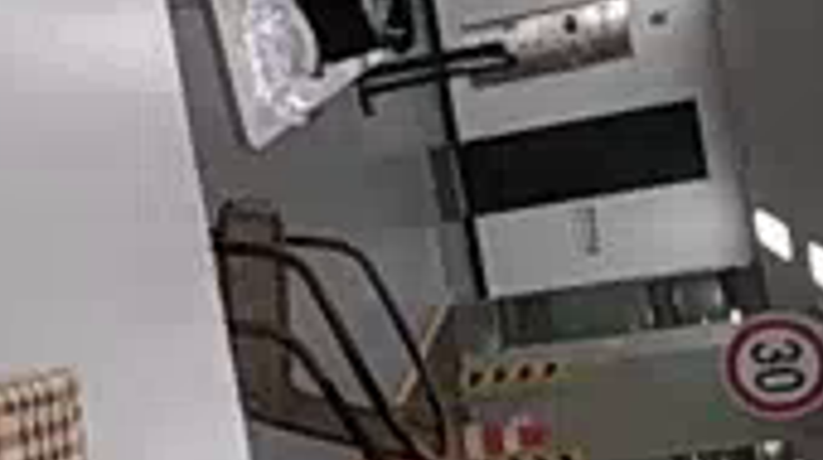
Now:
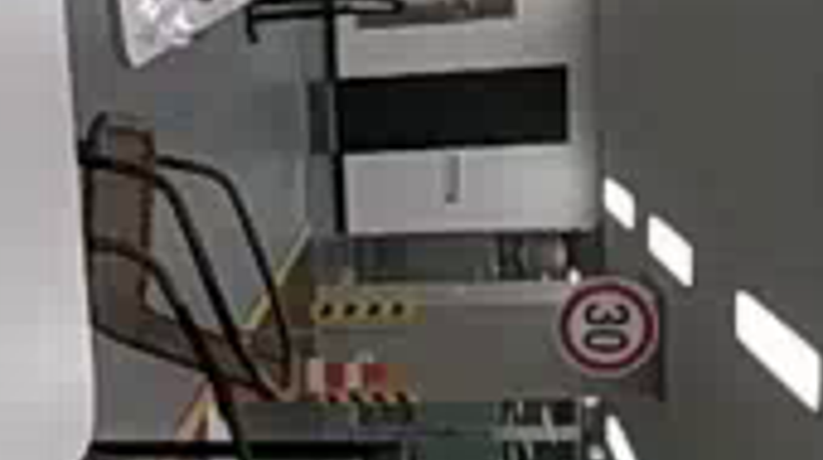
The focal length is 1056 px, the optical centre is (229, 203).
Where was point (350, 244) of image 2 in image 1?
[493, 307]
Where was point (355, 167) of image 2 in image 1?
[488, 228]
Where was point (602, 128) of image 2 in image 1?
[743, 159]
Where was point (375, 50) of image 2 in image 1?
[492, 108]
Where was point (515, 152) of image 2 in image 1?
[653, 194]
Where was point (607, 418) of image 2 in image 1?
out of view
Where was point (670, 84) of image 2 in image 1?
[810, 104]
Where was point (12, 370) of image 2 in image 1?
[170, 448]
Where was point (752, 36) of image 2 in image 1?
out of view
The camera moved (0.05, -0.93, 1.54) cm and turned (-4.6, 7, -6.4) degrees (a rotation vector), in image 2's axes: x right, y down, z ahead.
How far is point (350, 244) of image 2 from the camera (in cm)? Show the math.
Same point in image 1: (493, 307)
Lens distortion: small
Without the rotation = (493, 307) rotated by (4.6, -7, 6.4) degrees = (350, 241)
Shift in y = 241 − 244 = -3 px, too small to triangulate
Depth ≈ 1042.2 cm
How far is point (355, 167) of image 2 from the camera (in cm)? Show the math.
Same point in image 1: (488, 228)
Lens distortion: small
Without the rotation = (488, 228) rotated by (4.6, -7, 6.4) degrees = (355, 165)
Shift in y = 165 − 167 = -2 px, too small to triangulate
Depth ≈ 1026.6 cm
